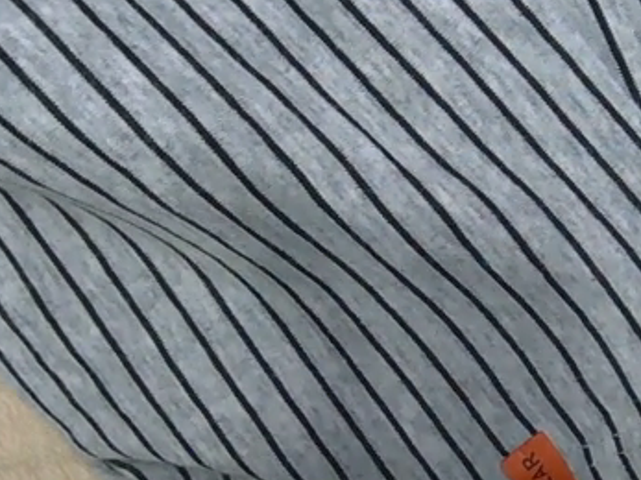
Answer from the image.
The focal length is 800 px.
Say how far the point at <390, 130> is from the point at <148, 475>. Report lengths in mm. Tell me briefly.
The estimated distance from the point at <148, 475> to the point at <390, 130> is 76mm.
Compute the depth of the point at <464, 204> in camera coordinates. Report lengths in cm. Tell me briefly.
Looking through the camera, the point at <464, 204> is about 12.5cm away.
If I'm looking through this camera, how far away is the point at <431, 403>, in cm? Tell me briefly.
The point at <431, 403> lies at roughly 13.5cm from the camera.
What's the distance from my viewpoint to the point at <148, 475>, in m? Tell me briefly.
The depth of the point at <148, 475> is 0.148m.
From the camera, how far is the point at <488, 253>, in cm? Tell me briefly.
From where the picture was taken, the point at <488, 253> is about 12.7cm away.
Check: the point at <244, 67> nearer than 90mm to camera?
No
